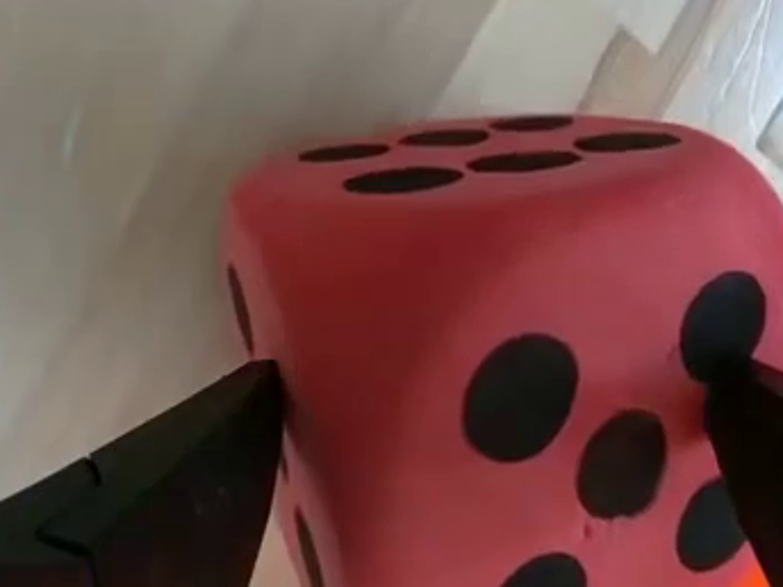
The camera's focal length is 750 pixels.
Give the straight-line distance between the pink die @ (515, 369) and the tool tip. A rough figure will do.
approx 0.03 meters
